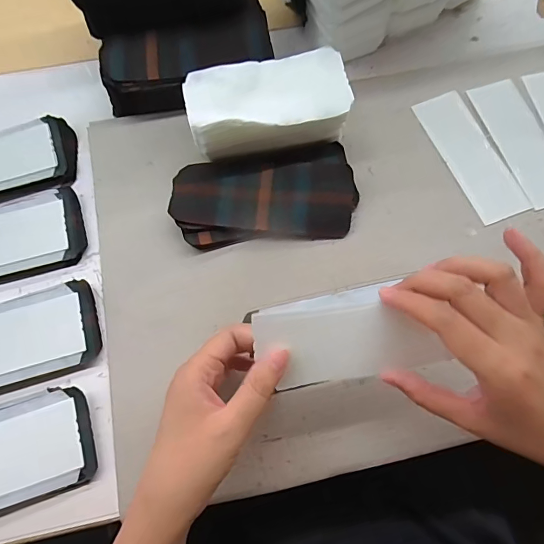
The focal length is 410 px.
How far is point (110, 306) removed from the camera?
14.01 inches

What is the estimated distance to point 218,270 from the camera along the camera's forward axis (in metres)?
0.370

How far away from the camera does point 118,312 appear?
0.355m

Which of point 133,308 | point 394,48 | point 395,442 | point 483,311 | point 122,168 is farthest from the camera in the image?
point 394,48

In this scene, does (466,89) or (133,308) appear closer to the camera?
(133,308)

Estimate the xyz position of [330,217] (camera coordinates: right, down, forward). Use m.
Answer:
(0.054, -0.051, 0.376)

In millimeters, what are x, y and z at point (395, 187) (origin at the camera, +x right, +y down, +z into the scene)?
(119, -82, 393)

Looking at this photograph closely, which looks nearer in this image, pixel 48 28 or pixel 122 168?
pixel 122 168

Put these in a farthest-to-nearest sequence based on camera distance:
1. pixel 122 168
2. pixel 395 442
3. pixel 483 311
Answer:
pixel 122 168
pixel 395 442
pixel 483 311

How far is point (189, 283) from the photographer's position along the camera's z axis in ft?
1.204

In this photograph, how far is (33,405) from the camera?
31.8 centimetres

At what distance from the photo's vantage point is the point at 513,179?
15.46 inches

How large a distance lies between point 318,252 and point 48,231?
0.247 m

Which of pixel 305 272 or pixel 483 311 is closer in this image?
pixel 483 311

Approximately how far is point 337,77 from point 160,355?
11.46 inches

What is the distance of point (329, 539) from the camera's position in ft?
1.201

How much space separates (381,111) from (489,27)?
0.176 meters

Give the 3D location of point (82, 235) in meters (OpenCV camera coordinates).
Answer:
(-0.176, -0.034, 0.378)

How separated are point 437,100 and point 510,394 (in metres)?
0.315

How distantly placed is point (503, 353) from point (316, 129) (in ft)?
0.785

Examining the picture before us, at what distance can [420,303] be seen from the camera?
255 mm

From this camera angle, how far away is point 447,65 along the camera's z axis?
1.458ft

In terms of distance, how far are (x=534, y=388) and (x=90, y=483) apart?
309 millimetres
